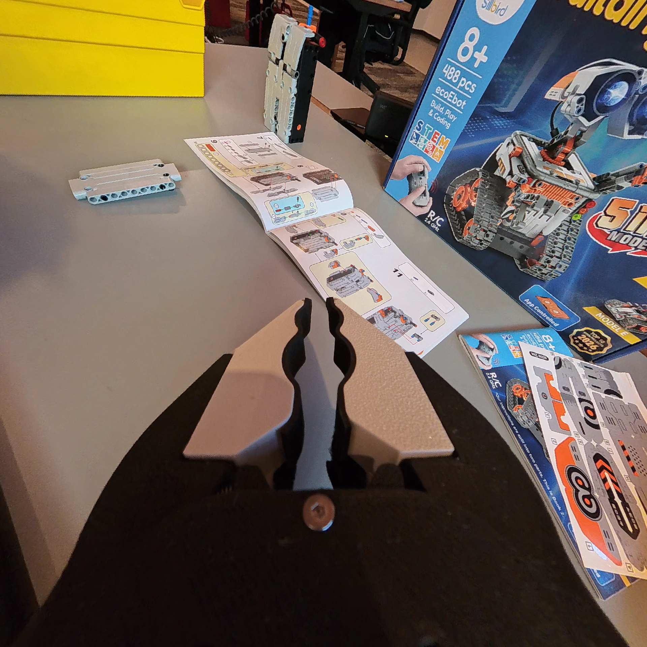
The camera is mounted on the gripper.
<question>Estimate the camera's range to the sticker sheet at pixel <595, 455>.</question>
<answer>21.9 cm</answer>
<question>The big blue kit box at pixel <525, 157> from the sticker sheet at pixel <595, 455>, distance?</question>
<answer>26.1 cm</answer>
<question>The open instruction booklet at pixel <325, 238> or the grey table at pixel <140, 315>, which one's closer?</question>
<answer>the grey table</answer>
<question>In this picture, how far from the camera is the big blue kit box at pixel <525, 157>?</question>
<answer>24.6 cm</answer>
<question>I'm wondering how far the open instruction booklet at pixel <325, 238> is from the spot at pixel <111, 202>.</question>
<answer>19.8 cm</answer>
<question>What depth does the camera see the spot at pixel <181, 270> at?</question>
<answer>22.5 cm</answer>
